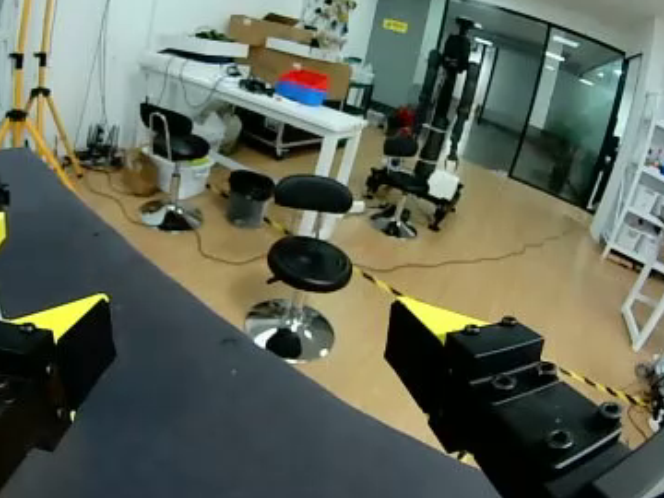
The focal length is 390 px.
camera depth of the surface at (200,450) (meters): 0.3
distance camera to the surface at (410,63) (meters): 5.0
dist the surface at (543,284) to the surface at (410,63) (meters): 3.8
